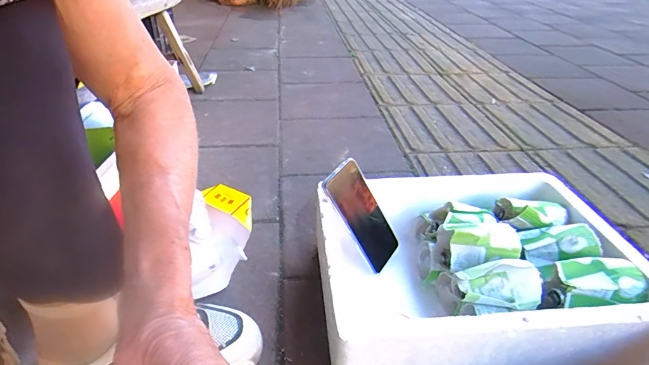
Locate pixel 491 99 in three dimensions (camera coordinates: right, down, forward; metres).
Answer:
(0.534, -0.265, 1.260)

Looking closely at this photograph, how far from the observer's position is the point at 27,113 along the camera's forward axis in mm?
215

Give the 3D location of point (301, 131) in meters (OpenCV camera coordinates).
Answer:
(-0.061, -0.135, 1.031)

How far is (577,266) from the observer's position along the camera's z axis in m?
0.468

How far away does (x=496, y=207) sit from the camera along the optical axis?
588 millimetres

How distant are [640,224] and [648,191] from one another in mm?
155

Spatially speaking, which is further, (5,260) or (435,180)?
(435,180)

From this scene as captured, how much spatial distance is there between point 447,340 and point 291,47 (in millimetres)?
1559

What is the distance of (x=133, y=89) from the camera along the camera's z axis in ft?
1.023

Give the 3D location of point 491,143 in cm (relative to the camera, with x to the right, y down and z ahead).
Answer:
(42.6, -9.9, 99.8)

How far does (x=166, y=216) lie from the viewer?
26.9 centimetres

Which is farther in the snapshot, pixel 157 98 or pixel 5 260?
pixel 157 98

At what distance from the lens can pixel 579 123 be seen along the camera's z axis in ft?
3.766

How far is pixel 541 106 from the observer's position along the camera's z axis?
48.60 inches

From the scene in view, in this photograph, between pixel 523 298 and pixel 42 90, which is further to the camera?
pixel 523 298

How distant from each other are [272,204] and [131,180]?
0.467m

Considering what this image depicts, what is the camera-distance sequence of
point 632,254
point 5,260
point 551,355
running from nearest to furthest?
point 5,260, point 551,355, point 632,254

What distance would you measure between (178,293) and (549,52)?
205.2cm

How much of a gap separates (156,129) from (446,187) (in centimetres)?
45.1

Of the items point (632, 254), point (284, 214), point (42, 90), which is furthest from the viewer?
point (284, 214)

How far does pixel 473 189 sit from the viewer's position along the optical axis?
0.612m

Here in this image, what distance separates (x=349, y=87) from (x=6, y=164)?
1161 millimetres

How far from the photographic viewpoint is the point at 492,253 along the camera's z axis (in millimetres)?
499
